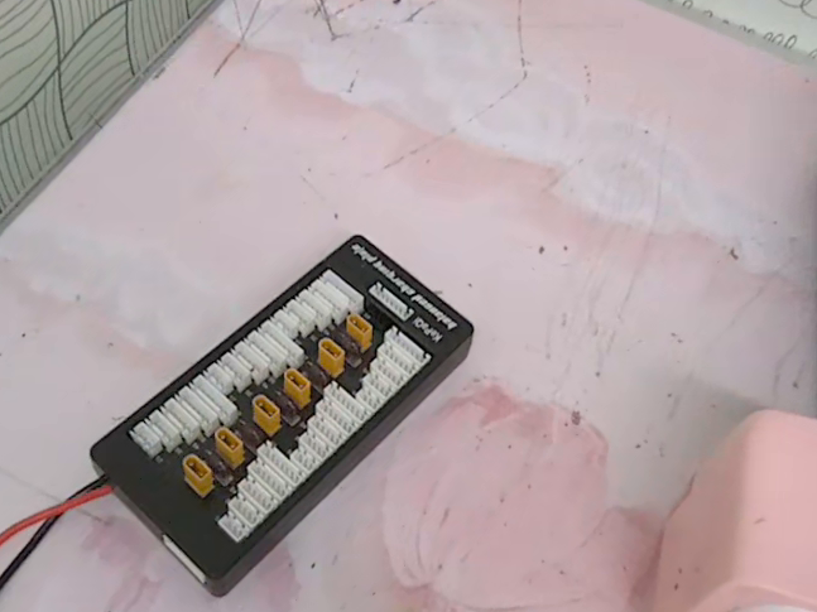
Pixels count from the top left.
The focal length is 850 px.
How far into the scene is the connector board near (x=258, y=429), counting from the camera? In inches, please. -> Somewhere near 12.3 in.
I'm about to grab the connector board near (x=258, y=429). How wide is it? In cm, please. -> The connector board near (x=258, y=429): about 7.0 cm.
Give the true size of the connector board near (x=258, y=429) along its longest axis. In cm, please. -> It comes to about 14.1 cm.
